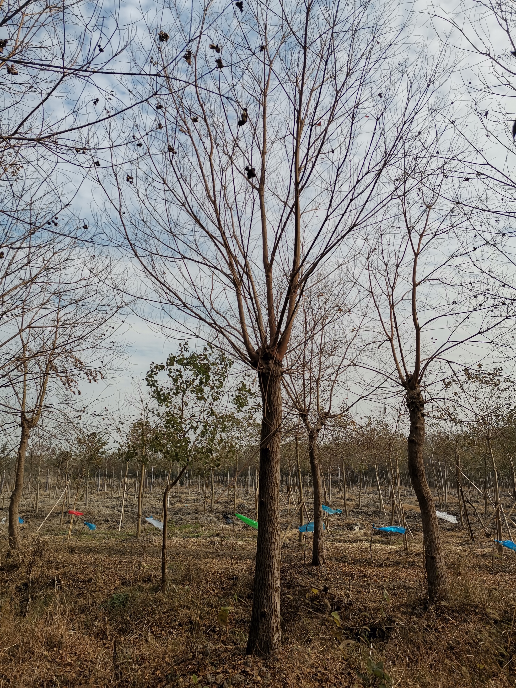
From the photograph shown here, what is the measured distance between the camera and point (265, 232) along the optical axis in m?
4.66

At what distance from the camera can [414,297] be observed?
6.57 meters

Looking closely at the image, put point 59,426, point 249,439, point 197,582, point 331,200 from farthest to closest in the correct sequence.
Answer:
point 249,439 > point 197,582 > point 59,426 > point 331,200

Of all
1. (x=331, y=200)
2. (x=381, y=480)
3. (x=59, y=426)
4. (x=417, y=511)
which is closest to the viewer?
(x=331, y=200)

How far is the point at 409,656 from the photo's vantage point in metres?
4.32

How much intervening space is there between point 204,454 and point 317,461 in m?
2.29

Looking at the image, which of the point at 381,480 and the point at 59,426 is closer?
the point at 59,426

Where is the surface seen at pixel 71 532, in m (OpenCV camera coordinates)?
(-5.75, 5.83, 13.42)

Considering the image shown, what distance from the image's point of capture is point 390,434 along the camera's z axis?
13.2 m

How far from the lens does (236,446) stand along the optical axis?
31.2 ft

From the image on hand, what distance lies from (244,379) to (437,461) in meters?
5.90

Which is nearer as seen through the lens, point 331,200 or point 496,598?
point 331,200

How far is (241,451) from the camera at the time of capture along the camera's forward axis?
16.8 meters

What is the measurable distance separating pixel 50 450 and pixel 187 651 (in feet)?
33.4

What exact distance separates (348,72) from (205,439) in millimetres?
5468

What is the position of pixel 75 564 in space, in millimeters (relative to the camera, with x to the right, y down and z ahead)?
(-3278, 3951, 7805)

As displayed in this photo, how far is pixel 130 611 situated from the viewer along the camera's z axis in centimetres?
580

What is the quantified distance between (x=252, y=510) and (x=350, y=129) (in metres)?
19.0

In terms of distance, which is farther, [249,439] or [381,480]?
[381,480]

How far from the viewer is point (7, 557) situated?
7.59 metres

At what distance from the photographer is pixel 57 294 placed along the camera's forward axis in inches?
166

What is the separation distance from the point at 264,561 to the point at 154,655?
66.7 inches

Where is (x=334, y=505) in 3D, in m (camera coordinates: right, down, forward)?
(3.96, 8.30, 22.39)
